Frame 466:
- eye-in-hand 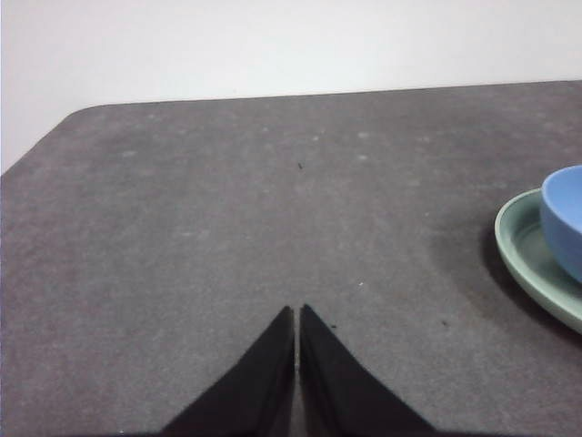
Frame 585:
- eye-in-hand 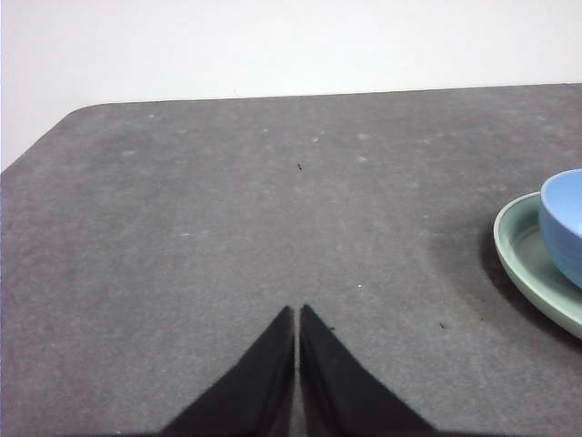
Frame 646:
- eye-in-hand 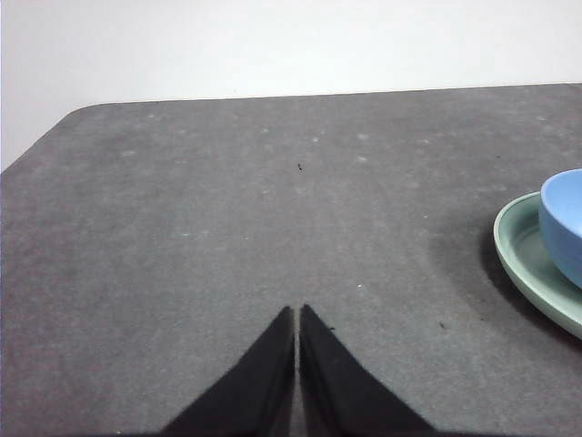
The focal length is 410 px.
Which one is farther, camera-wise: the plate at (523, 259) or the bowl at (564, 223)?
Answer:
The plate
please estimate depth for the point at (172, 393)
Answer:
About 23.5 centimetres
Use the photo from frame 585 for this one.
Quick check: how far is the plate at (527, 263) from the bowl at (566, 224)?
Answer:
About 6.7 centimetres
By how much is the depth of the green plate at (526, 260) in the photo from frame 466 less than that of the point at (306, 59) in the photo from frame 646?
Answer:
34.9 centimetres
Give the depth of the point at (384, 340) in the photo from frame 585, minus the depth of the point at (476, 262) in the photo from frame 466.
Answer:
-5.8 centimetres
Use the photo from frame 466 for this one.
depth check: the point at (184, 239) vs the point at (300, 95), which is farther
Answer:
The point at (300, 95)
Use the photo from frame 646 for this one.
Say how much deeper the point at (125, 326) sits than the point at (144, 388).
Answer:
About 3.9 centimetres
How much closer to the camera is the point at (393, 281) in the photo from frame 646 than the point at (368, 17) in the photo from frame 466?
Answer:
32.7 centimetres
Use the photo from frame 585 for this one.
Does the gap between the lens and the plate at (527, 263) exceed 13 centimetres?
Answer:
Yes
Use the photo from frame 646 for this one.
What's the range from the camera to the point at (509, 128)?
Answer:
About 55.1 centimetres
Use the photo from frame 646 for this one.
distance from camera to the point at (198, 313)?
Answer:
About 28.5 centimetres
